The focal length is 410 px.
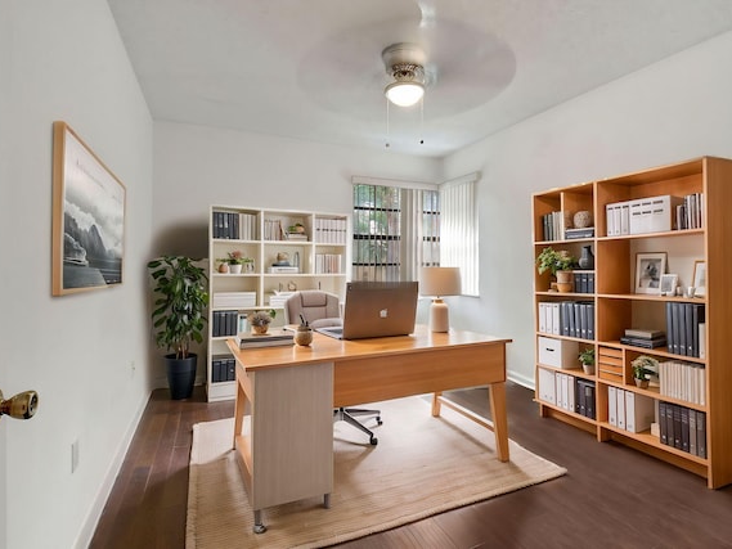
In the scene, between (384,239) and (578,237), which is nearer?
(578,237)

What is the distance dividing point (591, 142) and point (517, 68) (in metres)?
0.94

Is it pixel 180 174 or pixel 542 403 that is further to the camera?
pixel 180 174

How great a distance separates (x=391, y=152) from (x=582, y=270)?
299cm

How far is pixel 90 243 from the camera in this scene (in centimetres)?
205

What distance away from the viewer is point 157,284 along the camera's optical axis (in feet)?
13.8

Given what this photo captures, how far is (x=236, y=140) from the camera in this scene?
15.1 ft

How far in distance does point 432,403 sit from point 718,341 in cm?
198

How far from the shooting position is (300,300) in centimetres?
356

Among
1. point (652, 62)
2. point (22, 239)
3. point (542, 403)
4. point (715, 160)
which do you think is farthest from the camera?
point (542, 403)

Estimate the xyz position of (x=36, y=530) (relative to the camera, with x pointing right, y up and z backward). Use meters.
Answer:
(-1.09, -0.85, -1.42)

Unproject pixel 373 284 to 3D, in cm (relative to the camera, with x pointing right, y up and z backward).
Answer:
(5, -6, -246)

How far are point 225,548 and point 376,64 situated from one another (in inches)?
121

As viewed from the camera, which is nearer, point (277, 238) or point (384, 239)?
point (277, 238)

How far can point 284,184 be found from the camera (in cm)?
480

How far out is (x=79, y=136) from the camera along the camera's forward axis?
188cm

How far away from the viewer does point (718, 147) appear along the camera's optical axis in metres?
2.56

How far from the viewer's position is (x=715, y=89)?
2.57 metres

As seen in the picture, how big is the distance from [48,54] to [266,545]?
216 cm

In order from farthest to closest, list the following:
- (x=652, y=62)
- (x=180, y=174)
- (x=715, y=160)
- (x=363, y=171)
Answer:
(x=363, y=171), (x=180, y=174), (x=652, y=62), (x=715, y=160)

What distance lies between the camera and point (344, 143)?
197 inches

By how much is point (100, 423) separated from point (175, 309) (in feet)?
5.65

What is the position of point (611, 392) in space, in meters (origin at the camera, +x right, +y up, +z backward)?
(1.75, -0.84, -2.88)
